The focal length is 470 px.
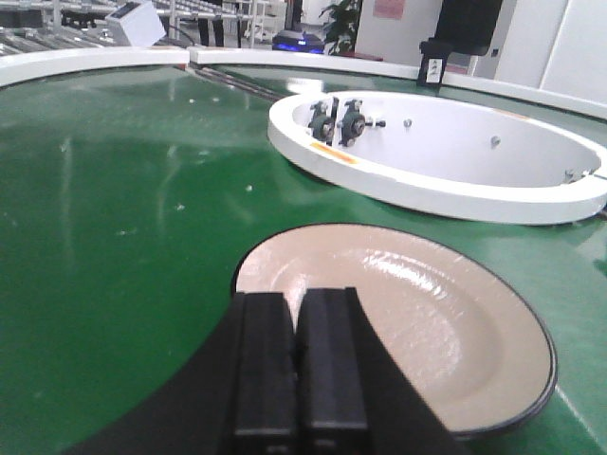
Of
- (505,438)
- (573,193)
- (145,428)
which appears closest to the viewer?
(145,428)

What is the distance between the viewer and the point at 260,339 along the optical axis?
97mm

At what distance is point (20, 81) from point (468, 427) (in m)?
0.94

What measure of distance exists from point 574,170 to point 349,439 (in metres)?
0.92

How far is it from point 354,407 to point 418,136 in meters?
1.07

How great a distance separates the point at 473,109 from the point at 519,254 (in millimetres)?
637

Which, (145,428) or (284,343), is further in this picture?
(284,343)

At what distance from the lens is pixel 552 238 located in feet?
1.80

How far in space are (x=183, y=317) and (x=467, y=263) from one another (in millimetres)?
230

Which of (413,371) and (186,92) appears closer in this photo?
(413,371)

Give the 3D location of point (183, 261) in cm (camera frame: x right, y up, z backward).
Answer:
(-9.6, -4.8, -41.1)

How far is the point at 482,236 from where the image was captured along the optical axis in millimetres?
531

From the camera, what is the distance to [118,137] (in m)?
0.67

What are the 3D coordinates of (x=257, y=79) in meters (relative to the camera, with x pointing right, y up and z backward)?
(-0.092, 0.327, -1.198)

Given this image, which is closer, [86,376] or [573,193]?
[86,376]

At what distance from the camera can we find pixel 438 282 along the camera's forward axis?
377mm

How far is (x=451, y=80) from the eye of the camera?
1542 mm

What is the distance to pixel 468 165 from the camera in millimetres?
1063

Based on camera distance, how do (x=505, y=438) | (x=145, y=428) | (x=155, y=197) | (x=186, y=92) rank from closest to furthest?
1. (x=145, y=428)
2. (x=505, y=438)
3. (x=155, y=197)
4. (x=186, y=92)

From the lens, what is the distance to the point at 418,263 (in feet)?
1.29

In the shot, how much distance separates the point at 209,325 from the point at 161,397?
0.893ft

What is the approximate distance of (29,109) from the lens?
2.429 ft

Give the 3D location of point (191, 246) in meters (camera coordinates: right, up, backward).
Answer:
(-0.095, -0.037, -0.434)
